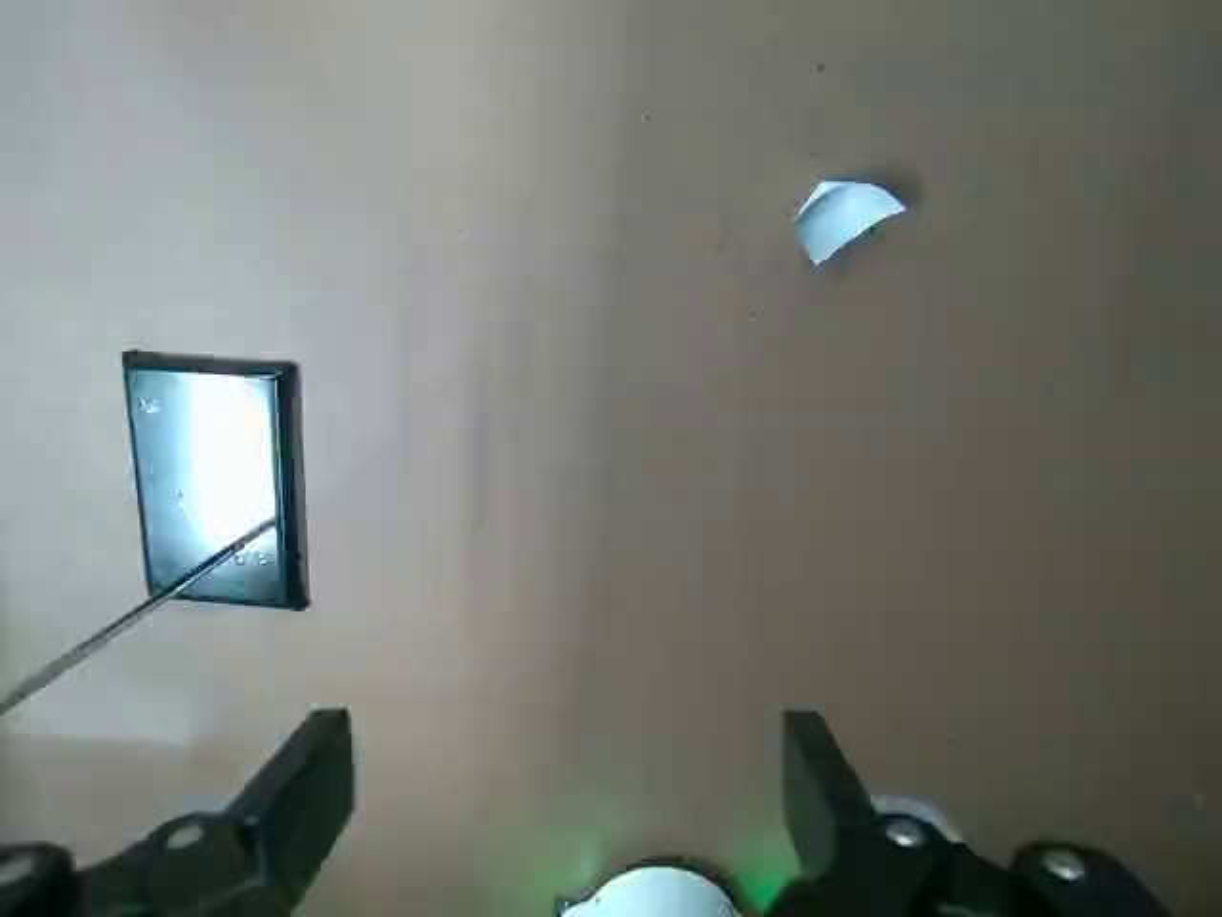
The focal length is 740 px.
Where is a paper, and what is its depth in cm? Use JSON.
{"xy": [842, 214], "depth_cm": 51.5}
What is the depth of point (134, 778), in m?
0.679
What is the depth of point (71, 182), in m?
0.537
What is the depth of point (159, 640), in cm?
63.9
